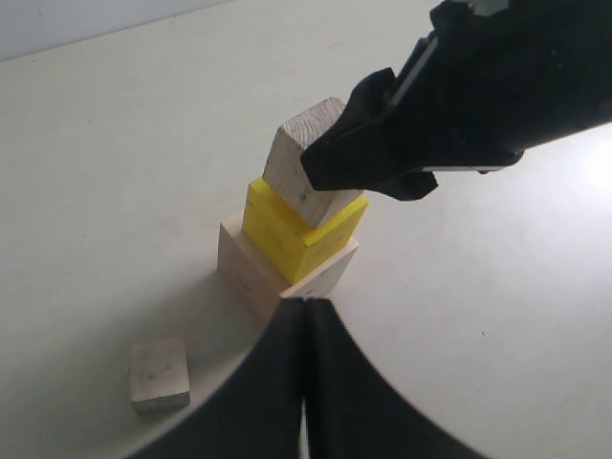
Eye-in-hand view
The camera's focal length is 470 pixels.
For someone behind the camera facing the same way, is the wood block at (158, 373) on their right-hand side?
=> no
If the photo were rotated 180 degrees, which side of the wood block at (158, 373) would the yellow cube at (296, 248) be on, left or right?
=> left
